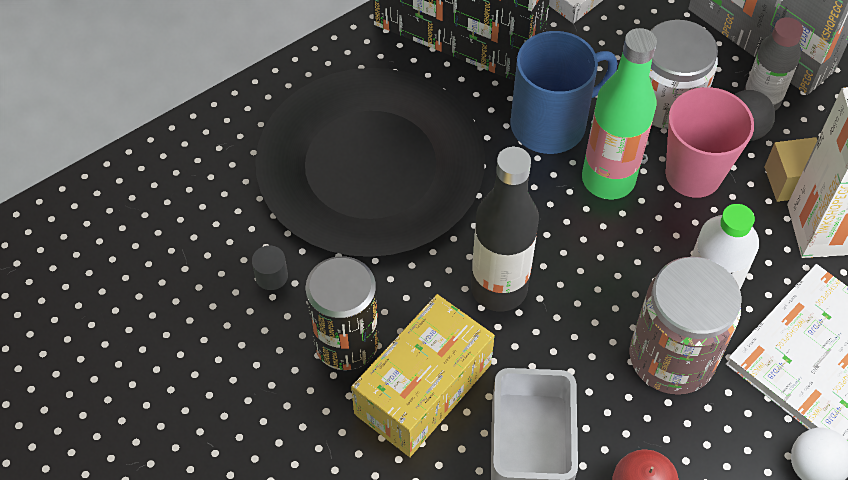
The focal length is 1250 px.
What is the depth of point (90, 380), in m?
1.258
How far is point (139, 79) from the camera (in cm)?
254.9
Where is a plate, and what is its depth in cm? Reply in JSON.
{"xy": [370, 162], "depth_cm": 139.3}
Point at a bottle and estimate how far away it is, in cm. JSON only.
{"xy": [505, 235], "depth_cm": 117.8}
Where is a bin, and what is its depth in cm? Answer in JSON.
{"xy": [534, 425], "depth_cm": 123.3}
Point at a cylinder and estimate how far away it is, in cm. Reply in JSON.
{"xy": [270, 267], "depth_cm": 128.8}
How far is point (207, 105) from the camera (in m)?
1.438
